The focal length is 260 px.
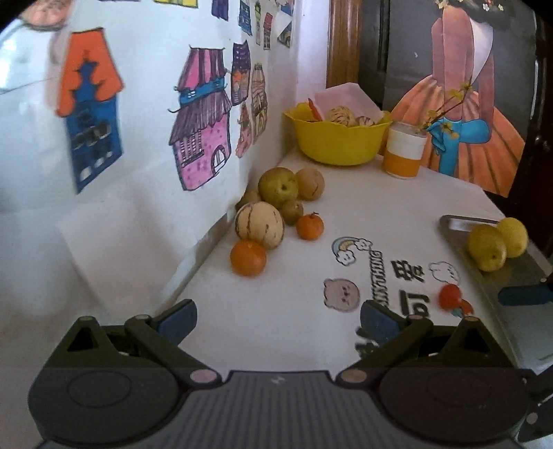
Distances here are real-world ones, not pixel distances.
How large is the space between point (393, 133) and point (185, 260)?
0.43 metres

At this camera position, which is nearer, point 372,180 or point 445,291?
point 445,291

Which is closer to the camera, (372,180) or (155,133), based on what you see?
(155,133)

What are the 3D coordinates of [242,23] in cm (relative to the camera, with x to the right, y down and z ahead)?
(-3.6, -21.1, 18.3)

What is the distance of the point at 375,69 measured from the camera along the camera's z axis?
0.63 metres

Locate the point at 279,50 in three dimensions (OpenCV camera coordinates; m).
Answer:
(0.002, -0.321, 0.352)

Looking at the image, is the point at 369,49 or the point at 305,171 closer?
the point at 305,171

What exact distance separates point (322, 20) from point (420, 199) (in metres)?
0.47

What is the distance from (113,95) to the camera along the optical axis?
0.10 meters

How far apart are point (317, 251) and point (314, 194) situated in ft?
0.35

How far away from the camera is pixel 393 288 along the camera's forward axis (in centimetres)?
22.3

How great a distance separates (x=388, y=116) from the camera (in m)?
0.45

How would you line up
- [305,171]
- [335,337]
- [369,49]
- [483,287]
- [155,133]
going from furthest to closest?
1. [369,49]
2. [305,171]
3. [483,287]
4. [335,337]
5. [155,133]

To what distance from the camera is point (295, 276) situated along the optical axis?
0.23 m

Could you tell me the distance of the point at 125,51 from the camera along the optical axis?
0.09 meters

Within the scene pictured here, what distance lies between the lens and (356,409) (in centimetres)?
4.4

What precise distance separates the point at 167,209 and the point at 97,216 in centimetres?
5.8

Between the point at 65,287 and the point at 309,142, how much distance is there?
0.44 metres

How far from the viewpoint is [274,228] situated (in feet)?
0.78

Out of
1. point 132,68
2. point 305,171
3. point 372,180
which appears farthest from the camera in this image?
point 372,180

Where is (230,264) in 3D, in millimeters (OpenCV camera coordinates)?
(-46, 24, 242)

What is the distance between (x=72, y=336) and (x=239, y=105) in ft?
0.75

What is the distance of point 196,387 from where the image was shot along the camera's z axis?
2.15 inches
